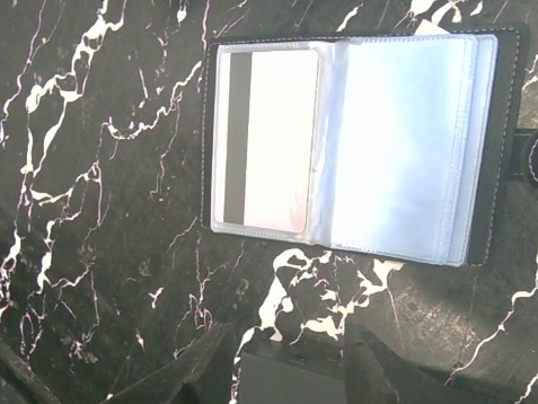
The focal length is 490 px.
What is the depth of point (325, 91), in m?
0.23
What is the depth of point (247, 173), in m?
0.25
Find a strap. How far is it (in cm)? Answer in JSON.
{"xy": [537, 143], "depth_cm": 16.6}
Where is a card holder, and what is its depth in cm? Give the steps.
Pixel: (361, 123)
Edge pixels: (361, 251), (366, 36)
Apparent size = sqrt((366 - 361)^2 + (251 - 36)^2) = 215 px
True size ≈ 9.6 cm
Depth = focal length * true size / apparent size = 490 * 9.6 / 215 = 21.9 cm
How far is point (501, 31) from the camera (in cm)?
20.1
